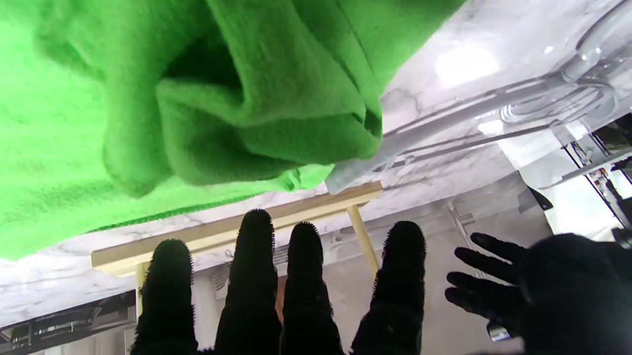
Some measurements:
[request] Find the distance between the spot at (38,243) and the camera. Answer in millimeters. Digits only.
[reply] 194
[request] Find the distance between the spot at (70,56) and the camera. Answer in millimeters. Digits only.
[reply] 88
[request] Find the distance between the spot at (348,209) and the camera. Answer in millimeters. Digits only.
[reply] 376
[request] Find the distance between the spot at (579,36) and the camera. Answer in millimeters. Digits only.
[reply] 191
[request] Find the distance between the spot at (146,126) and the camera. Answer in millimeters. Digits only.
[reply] 102
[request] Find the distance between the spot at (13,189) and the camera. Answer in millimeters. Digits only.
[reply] 136
